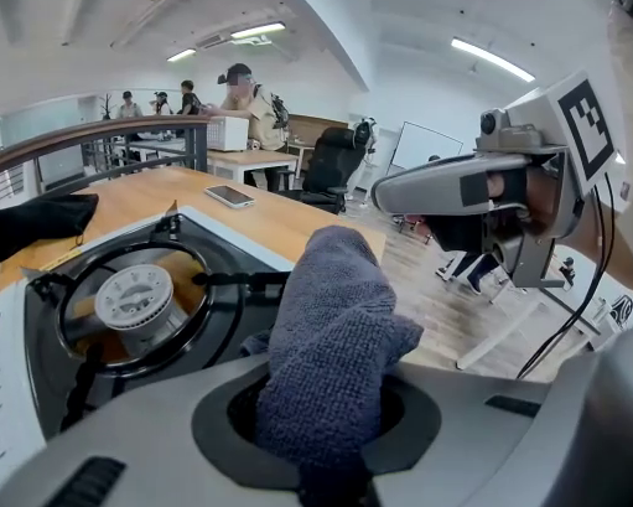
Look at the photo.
Question: Depth to point <240, 238>, please.
Answer: It's 0.2m away.

Question: How far is point <187, 124> from where the picture was taken?
Answer: 0.8m, roughly.

Question: which one closer to camera, point <354, 108> or point <244, 156>?
Answer: Point <244, 156> is nearer.

